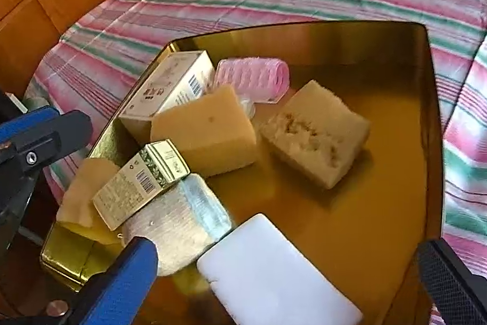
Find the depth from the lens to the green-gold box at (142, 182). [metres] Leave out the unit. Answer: 0.199
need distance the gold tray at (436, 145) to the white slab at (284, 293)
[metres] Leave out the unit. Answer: 0.126
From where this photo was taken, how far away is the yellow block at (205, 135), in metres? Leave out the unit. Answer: 0.232
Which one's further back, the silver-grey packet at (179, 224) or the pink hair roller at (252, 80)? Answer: pink hair roller
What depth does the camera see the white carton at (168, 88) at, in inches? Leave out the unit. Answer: 10.9
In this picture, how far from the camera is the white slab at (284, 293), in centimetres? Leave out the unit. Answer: 16.9
